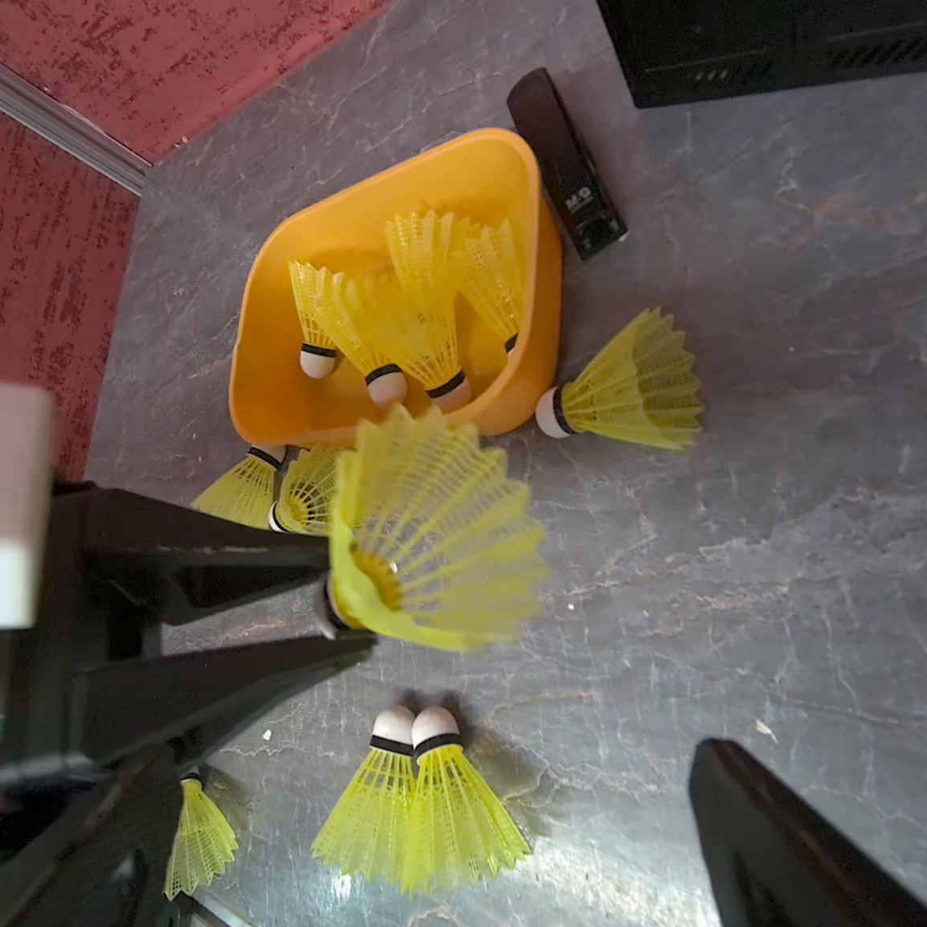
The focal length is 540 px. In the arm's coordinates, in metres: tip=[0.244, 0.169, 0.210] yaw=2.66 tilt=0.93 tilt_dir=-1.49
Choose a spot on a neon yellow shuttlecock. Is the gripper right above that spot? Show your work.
Neon yellow shuttlecock: pixel (632, 398)
Going straight down, the gripper lands at: (685, 694)
Gap right in the picture ≈ 0.002 m
Gap up in the picture ≈ 0.119 m
Picture right, in the arm's axes = (cos(yaw), sin(yaw)) = (cos(2.66), sin(2.66)) = (-0.886, 0.463)
Picture up, in the arm's axes = (-sin(yaw), cos(yaw)) = (-0.463, -0.886)
Move = gap right × picture right + gap up × picture up = 0.002 × (-0.886, 0.463) + 0.119 × (-0.463, -0.886) = (-0.057, -0.105) m
New position = tip + move = (0.244, 0.169) + (-0.057, -0.105) = (0.187, 0.064) m
Distance to move = √((-0.057)² + (-0.105)²) = 0.119 m
Lined up (within 0.02 m)? 0.119 ≥ 0.02, so no
